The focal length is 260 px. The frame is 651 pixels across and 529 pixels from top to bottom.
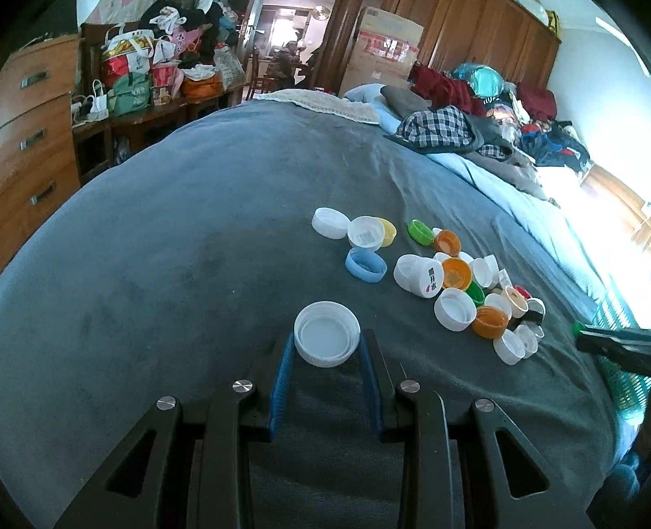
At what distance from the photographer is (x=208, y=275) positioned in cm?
14.2

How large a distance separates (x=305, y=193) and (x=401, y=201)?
12.6 cm

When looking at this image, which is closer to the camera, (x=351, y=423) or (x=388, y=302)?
(x=351, y=423)

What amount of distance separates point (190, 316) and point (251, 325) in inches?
1.33

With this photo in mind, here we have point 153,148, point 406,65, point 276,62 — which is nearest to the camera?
point 153,148

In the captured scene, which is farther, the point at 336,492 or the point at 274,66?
the point at 274,66

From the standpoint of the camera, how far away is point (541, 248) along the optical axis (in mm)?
477

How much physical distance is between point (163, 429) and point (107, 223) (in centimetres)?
17.4

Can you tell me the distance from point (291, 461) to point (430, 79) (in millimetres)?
1804

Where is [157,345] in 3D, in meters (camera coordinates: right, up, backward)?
(-0.081, -0.039, -0.100)

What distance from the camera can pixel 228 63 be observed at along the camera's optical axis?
1202 millimetres

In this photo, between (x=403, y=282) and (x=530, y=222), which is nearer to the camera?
(x=403, y=282)

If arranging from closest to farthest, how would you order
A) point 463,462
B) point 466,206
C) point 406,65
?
point 463,462 → point 466,206 → point 406,65

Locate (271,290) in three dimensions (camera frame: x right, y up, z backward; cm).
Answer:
(-3.2, -1.5, -14.8)

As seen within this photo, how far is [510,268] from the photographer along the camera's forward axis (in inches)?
11.26

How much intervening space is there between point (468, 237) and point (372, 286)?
0.217 meters

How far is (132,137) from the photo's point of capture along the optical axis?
0.684m

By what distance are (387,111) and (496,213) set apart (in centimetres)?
55.1

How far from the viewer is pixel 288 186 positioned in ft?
0.832

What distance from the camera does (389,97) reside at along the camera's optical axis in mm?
744

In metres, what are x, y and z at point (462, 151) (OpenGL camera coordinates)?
(0.416, 0.345, -0.643)

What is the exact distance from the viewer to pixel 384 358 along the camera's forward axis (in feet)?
0.306

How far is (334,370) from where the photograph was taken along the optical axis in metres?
0.119
